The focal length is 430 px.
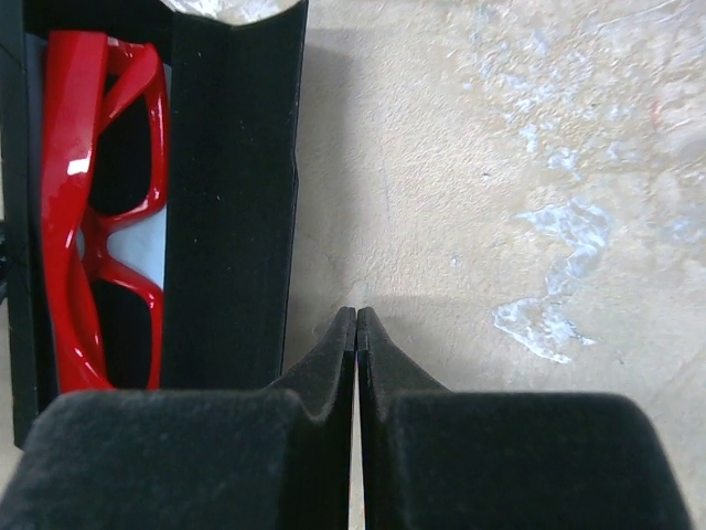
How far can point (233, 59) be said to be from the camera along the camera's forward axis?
150 mm

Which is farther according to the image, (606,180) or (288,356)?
(288,356)

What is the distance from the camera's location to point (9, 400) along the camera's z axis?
188mm

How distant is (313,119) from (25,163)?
0.09 meters

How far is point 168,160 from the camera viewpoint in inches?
6.05

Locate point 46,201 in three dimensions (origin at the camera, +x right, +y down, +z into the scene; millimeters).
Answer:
(-101, -22, 137)

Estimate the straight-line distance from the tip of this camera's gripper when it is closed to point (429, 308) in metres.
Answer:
0.03

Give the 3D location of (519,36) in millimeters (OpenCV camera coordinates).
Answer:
(54, -80, 146)

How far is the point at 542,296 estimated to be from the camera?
158 mm

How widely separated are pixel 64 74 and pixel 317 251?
0.10 meters

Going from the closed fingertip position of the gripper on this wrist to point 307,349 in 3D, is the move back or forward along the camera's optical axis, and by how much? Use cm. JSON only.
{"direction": "forward", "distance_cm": 2.1}

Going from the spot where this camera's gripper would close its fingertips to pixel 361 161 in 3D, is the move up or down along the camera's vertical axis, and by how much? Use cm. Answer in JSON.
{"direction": "up", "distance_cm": 5.5}

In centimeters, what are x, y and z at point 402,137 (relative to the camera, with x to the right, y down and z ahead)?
(1.5, -4.8, 15.5)

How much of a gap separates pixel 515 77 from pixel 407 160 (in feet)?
0.15

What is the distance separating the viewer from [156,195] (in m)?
0.16

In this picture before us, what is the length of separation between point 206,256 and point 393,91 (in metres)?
0.09

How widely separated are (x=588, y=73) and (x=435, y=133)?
55mm

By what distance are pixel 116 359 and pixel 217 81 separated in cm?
11.0

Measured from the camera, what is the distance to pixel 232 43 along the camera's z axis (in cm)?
15.0

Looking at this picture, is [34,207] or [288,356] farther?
[288,356]

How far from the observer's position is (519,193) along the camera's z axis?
0.15 m

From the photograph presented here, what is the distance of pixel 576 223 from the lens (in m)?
0.15

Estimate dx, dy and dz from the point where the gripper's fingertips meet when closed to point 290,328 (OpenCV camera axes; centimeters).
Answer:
(-2.6, 0.7, 2.0)

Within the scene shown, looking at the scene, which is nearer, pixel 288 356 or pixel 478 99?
pixel 478 99

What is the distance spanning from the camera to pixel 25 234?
14.0cm
